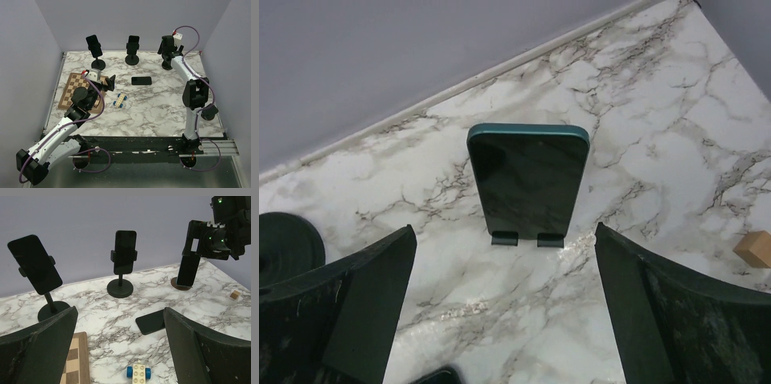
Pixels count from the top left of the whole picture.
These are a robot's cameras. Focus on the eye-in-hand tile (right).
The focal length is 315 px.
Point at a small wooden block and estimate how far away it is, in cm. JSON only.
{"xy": [755, 248], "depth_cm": 28.7}
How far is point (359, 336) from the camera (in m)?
0.100
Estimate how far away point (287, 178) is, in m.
0.354
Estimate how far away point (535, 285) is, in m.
0.314
